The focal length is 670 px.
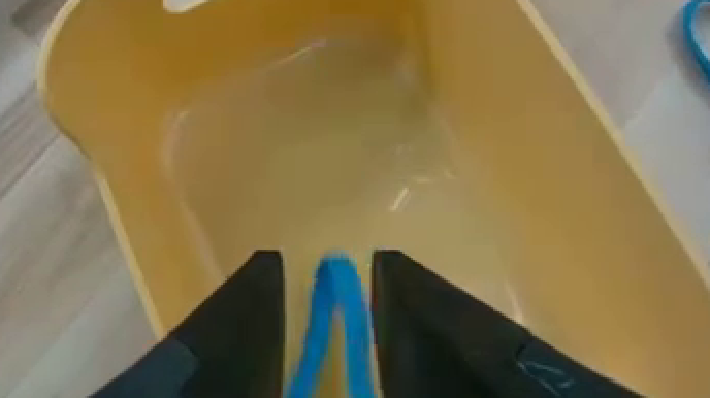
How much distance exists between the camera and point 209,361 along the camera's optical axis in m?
0.068

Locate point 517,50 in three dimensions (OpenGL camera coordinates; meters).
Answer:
(0.035, 0.033, -0.153)

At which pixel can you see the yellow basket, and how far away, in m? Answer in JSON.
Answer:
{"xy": [323, 137], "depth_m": 0.197}

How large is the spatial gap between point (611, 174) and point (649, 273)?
2.2cm

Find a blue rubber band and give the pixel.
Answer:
(337,382)

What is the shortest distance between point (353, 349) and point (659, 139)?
0.107 metres

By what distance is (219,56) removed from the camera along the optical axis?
0.623 ft

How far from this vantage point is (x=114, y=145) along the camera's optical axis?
0.165 m

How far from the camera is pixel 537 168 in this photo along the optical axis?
16.8 cm

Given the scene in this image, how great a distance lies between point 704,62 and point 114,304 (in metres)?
0.185

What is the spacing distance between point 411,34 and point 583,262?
0.077m

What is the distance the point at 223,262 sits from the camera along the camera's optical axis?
188 millimetres

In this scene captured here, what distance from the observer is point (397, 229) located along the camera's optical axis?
0.628 ft

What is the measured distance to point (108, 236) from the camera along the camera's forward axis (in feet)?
0.637

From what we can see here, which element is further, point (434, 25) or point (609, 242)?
point (434, 25)

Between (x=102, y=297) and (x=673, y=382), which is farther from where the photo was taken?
(x=102, y=297)

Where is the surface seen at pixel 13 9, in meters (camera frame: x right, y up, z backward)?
(-0.115, 0.064, -0.209)

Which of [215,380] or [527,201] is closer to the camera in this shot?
[215,380]

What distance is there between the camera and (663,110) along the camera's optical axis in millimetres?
206
